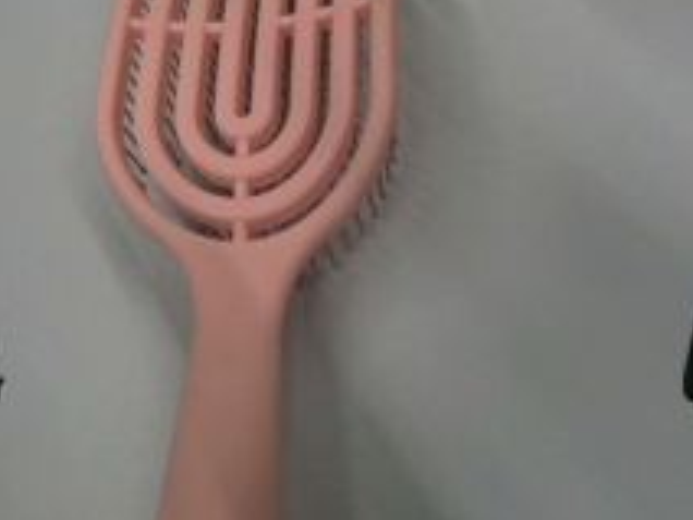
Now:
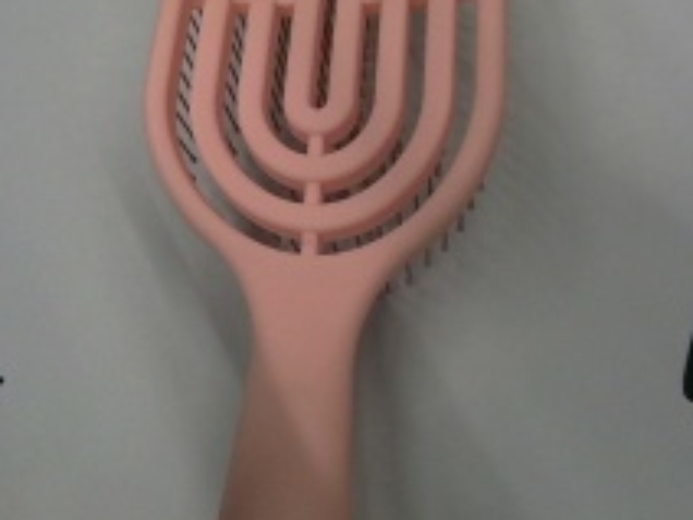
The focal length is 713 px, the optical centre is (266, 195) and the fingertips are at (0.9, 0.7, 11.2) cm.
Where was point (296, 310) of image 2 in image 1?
[230, 289]
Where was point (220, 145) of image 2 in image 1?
[161, 151]
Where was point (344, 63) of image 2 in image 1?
[265, 78]
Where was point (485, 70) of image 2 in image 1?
[378, 75]
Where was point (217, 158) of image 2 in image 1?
[159, 163]
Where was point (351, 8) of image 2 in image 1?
[270, 31]
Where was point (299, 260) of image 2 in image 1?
[231, 246]
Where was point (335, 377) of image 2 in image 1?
[265, 348]
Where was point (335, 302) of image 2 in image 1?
[263, 280]
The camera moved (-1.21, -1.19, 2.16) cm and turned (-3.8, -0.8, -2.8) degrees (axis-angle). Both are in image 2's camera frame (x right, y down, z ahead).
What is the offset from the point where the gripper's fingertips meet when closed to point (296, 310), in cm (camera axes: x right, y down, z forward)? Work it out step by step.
Same point in image 1: (230, 289)
Lens distortion: small
Without the rotation = (230, 289) rotated by (3.8, 0.8, 2.8) degrees = (237, 240)
Disparity in y = 240 − 310 = -70 px
Pixels from centre = 240 − 195 = 45 px
Depth = (focal length × move down − pixels from centre × move ahead) / disparity = (713 × (-1.19) − 45 × 2.16) / (-70) = (-848.47 − 97.2) / (-70) = -945.67 / (-70) = 13.5 cm
Right of the camera = (x − centre x) × depth / focal length = (296 − 266) × 13.5 / 713 = 0.6 cm
Down from the camera = (y − centre y) × depth / focal length = (310 − 195) × 13.5 / 713 = 2.2 cm
From the fingertips = (right, down, depth) − fingertips = (0.6, 2.2, 13.5) − (0.9, 0.7, 11.2) = (-0.3, 1.5, 2.3) cm
If I closed now, would that point be between the fingertips? no
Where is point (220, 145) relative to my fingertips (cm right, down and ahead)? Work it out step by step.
Same point in image 1: (161, 151)
Lens distortion: small
Without the rotation = (161, 151) rotated by (3.8, 0.8, 2.8) degrees = (174, 99)
Disparity in x = 174 − 220 = -46 px
Pixels from centre = 174 − 266 = -92 px
Depth = (focal length × move right − pixels from centre × move ahead) / disparity = (713 × (-1.21) − (-92) × 2.16) / (-46) = (-862.73 − (-198.72)) / (-46) = -664.01 / (-46) = 14.4 cm
Right of the camera = (x − centre x) × depth / focal length = (220 − 266) × 14.4 / 713 = -0.9 cm
Down from the camera = (y − centre y) × depth / focal length = (145 − 195) × 14.4 / 713 = -1.0 cm
From the fingertips = (right, down, depth) − fingertips = (-0.9, -1.0, 14.4) − (0.9, 0.7, 11.2) = (-1.8, -1.7, 3.2) cm
If I closed now, would that point be between the fingertips? no
